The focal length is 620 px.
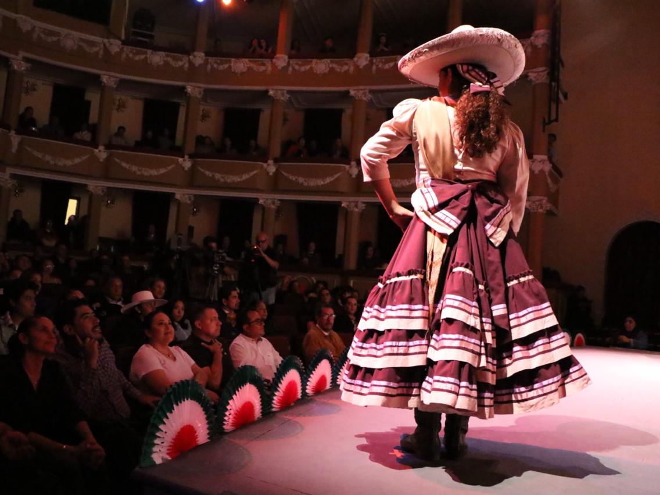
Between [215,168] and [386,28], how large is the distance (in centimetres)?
556

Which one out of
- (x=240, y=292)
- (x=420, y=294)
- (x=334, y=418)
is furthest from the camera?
(x=240, y=292)

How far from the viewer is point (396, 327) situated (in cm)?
206

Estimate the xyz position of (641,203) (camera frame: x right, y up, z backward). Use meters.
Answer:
(6.11, 0.87, -12.27)

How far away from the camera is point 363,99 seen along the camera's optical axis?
13.8 metres

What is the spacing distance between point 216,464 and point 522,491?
3.29 ft

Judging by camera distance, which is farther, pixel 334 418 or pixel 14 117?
pixel 14 117

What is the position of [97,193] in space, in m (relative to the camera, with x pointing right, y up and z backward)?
(-5.25, 1.23, -13.84)

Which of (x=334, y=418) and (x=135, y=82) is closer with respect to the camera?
(x=334, y=418)

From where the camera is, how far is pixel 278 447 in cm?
235

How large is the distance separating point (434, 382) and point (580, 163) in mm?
12162

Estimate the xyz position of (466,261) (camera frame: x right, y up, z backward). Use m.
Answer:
(0.46, -0.05, -2.10)

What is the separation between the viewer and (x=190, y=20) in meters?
15.7

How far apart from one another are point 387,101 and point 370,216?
2.76 meters

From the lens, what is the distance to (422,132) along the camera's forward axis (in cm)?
228

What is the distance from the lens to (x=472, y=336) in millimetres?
1971

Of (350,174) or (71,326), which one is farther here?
(350,174)

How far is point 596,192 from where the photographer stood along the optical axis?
12736mm

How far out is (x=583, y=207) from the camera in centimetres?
1288

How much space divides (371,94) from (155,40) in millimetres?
5903

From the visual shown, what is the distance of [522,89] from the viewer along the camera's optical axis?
13253 mm

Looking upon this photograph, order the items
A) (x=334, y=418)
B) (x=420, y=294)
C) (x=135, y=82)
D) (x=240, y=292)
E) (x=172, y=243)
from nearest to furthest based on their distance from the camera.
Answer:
(x=420, y=294) < (x=334, y=418) < (x=240, y=292) < (x=172, y=243) < (x=135, y=82)

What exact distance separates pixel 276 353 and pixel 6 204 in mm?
10703
